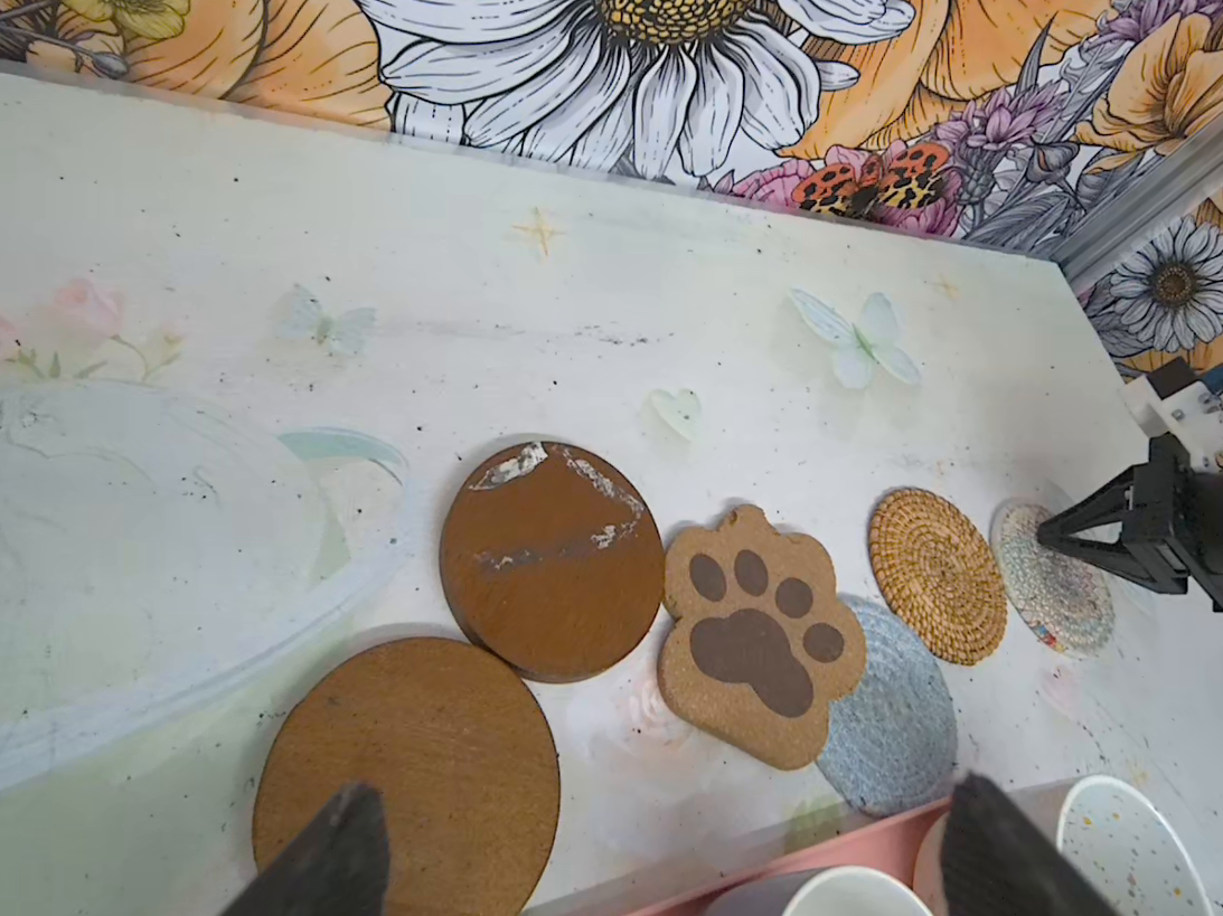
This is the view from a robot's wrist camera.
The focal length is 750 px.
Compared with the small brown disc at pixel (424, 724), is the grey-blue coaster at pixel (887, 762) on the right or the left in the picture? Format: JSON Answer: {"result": "right"}
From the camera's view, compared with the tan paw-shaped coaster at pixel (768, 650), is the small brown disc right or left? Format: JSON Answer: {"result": "left"}
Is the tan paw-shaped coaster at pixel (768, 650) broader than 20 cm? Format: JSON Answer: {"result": false}
